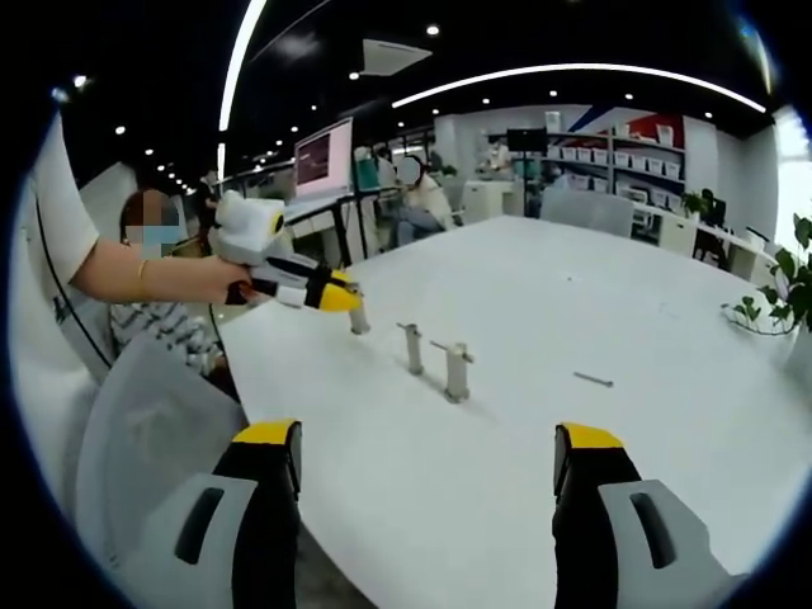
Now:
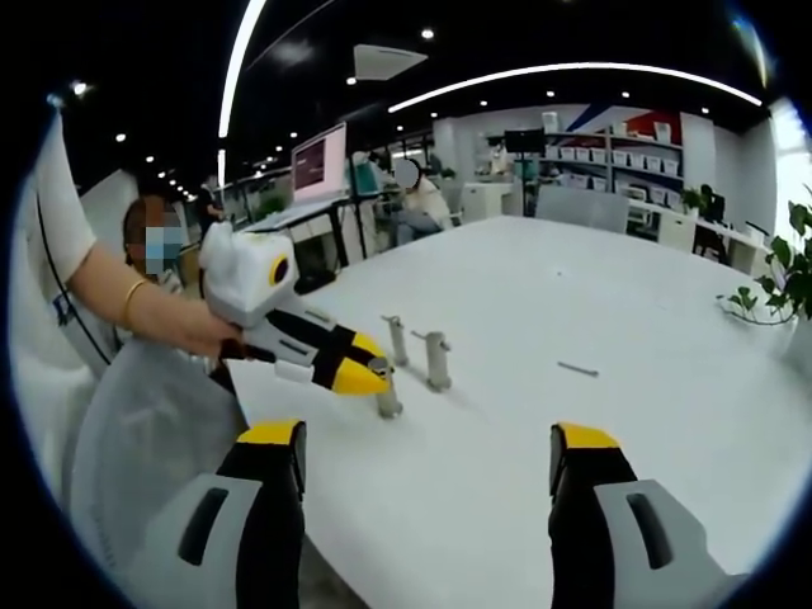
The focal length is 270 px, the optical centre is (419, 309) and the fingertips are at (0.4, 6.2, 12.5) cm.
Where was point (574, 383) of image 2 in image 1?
[588, 392]
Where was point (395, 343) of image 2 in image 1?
[410, 351]
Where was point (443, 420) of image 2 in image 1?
[456, 428]
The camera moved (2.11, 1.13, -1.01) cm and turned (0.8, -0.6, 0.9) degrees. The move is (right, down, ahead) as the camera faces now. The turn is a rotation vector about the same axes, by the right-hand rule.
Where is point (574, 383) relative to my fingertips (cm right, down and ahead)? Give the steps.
In image 1: (588, 392)
Lens distortion: too large to triangulate
Depth ≈ 25.4 cm
Right of the camera ≈ 17.1 cm
Down from the camera ≈ 8.2 cm
Offset = (right, down, depth) − fingertips = (17.1, 8.2, 25.4) − (0.4, 6.2, 12.5) = (16.7, 2.0, 12.9) cm
Between the fingers? no
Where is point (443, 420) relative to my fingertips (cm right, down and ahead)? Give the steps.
In image 1: (456, 428)
Lens distortion: too large to triangulate
Depth ≈ 24.2 cm
Right of the camera ≈ 2.3 cm
Down from the camera ≈ 10.6 cm
Offset = (right, down, depth) − fingertips = (2.3, 10.6, 24.2) − (0.4, 6.2, 12.5) = (1.9, 4.4, 11.7) cm
Between the fingers? no
